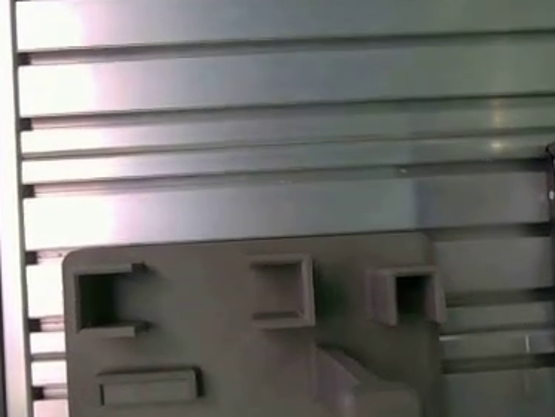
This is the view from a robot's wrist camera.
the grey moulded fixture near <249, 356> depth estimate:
336 millimeters
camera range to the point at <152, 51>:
357 millimeters
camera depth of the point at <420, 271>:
311 millimeters
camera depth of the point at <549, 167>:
368 millimeters
